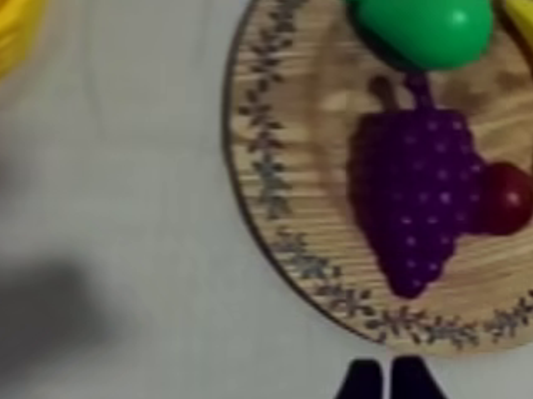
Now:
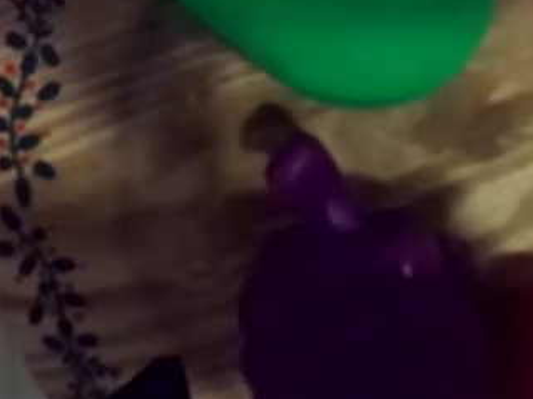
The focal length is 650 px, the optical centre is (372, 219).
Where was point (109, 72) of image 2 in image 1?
[316, 42]
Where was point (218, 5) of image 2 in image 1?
[390, 18]
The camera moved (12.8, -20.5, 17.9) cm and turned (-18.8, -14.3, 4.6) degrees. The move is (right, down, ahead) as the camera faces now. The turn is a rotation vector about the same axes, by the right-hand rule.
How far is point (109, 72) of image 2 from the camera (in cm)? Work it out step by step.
Same point in image 1: (316, 42)
Lens distortion: too large to triangulate
Depth ≈ 18.4 cm
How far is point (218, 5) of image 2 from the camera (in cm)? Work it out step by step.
Same point in image 1: (390, 18)
Lens distortion: too large to triangulate
Depth ≈ 15.1 cm
